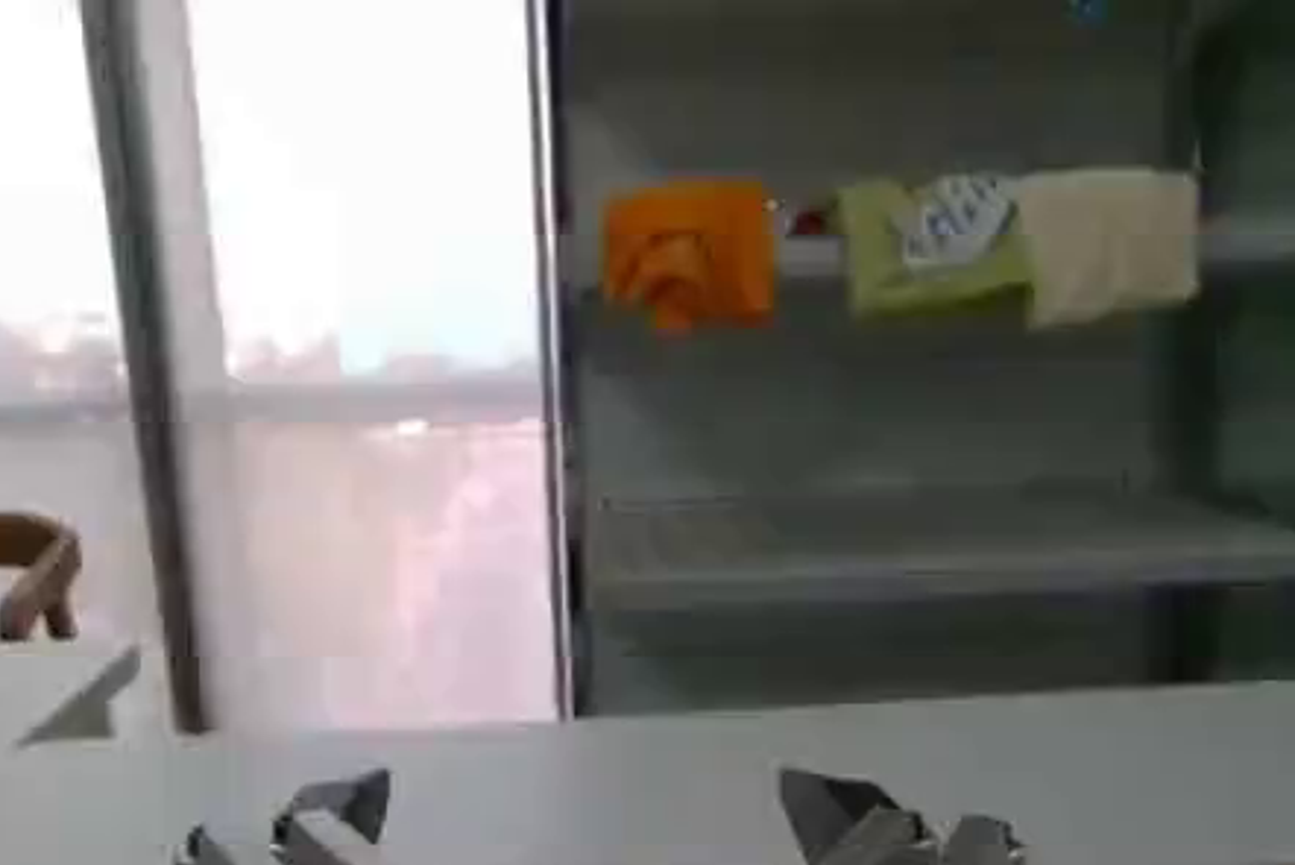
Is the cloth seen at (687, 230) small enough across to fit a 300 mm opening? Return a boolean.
True

